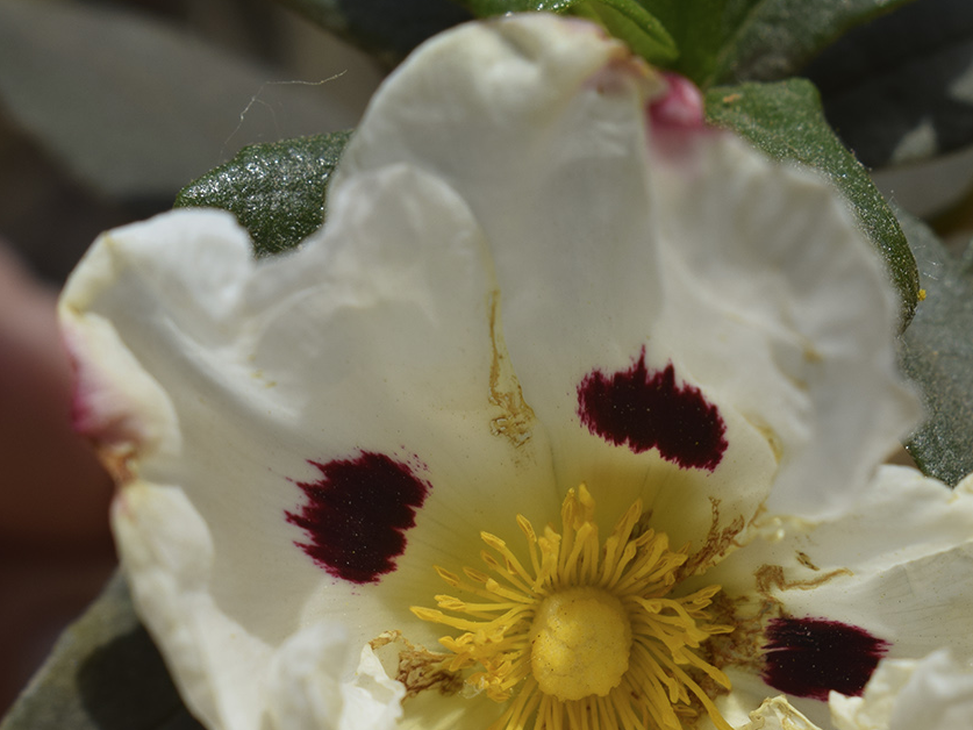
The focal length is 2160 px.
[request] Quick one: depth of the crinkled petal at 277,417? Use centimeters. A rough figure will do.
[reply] ~14 centimeters
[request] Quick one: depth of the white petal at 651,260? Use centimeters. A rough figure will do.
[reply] ~14 centimeters
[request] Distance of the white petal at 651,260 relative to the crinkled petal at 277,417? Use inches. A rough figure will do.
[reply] ~1 inch
